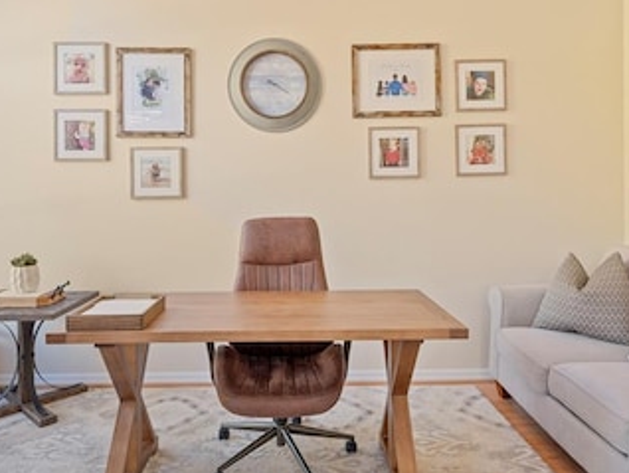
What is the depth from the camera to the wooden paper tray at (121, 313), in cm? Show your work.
Opposite edges: (68, 315), (161, 313)
Physical span parallel to the image plane ≈ 32.5 cm
Span in pixels = √((161 − 68)² + (315 − 313)²) = 93 px
Focal length ≈ 530 px
Depth = focal length × physical span / span in pixels = 530 × 32.5 / 93 = 185.2 cm
